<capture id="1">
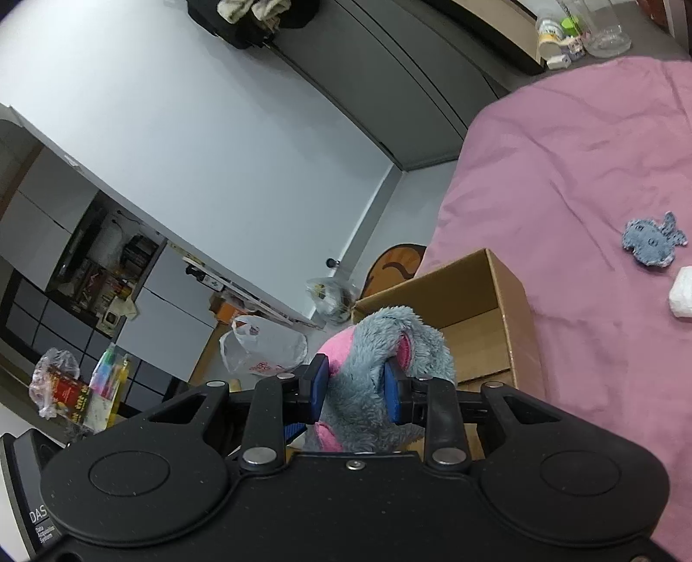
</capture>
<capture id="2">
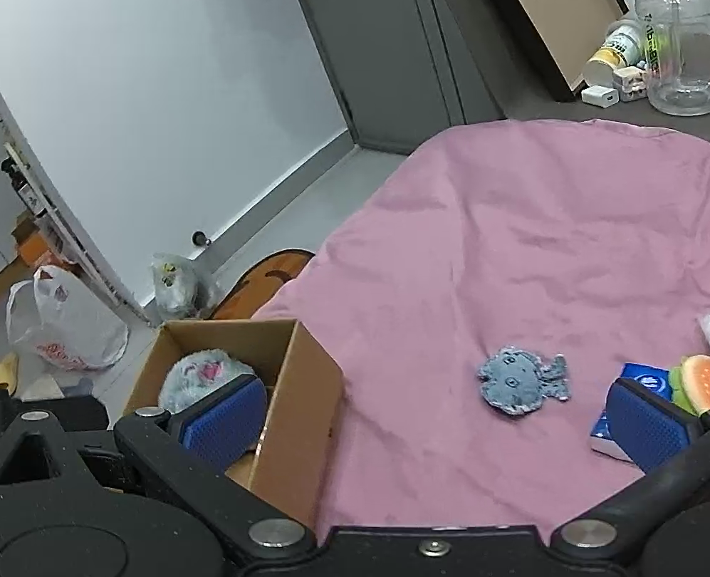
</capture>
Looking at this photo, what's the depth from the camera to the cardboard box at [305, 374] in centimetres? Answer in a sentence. I'd say 39.7 centimetres.
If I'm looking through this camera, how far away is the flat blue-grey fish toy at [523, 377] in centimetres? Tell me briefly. Estimated at 38.5 centimetres.
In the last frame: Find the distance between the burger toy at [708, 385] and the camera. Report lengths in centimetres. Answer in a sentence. The burger toy at [708, 385] sits about 28.3 centimetres away.
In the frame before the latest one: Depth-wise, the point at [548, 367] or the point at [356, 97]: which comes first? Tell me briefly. Closer: the point at [548, 367]
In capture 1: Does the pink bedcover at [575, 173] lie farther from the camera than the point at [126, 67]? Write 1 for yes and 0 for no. 0
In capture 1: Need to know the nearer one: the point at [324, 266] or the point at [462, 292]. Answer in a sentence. The point at [462, 292] sits closer.
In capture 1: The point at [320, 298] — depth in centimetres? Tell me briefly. Approximately 122.6 centimetres.
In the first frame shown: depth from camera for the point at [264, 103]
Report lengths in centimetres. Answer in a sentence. I'd estimate 116.7 centimetres.
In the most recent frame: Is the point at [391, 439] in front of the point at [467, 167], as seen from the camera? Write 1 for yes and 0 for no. 1
